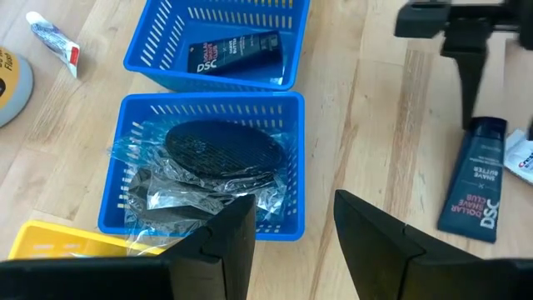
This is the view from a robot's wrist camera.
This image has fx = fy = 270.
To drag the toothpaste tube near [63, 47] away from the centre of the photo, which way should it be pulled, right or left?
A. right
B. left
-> B
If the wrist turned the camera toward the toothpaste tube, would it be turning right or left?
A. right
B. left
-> B
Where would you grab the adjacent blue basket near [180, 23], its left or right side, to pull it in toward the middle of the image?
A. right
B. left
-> A
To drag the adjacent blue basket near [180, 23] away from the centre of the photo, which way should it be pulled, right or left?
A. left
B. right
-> A
